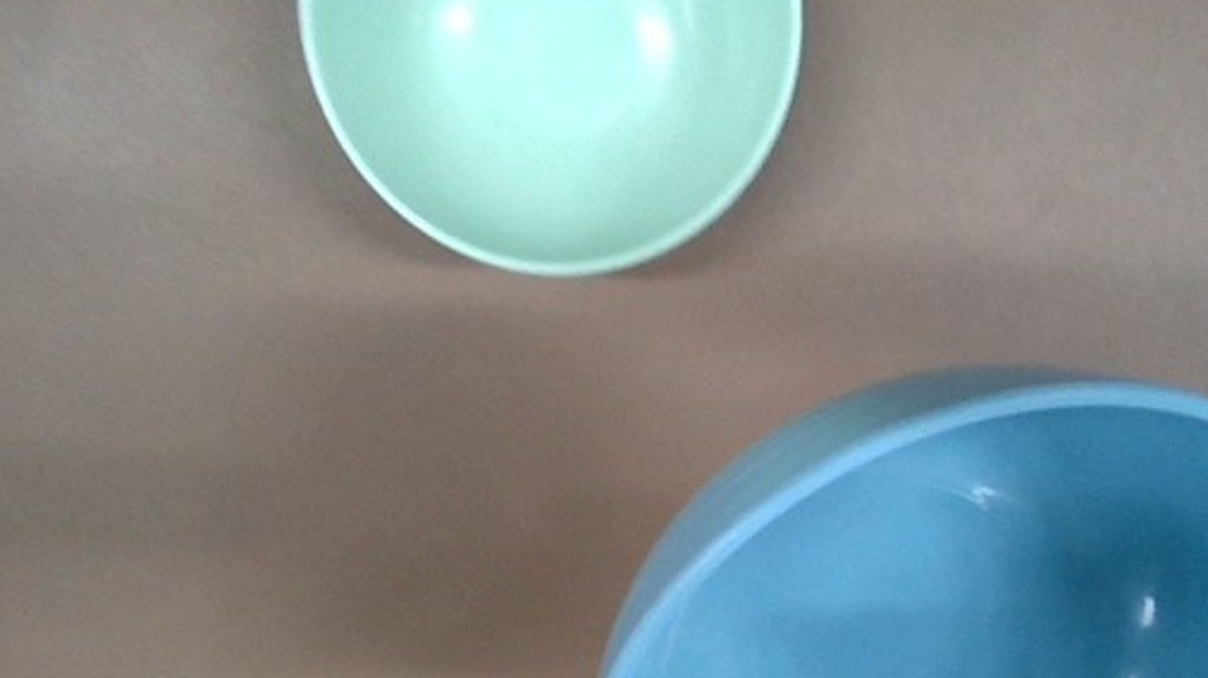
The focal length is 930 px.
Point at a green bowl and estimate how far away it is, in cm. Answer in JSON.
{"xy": [555, 39], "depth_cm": 29.1}
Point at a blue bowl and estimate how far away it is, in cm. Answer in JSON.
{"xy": [1042, 631], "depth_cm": 18.6}
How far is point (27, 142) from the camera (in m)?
0.29
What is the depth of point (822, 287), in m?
0.33
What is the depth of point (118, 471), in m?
0.32
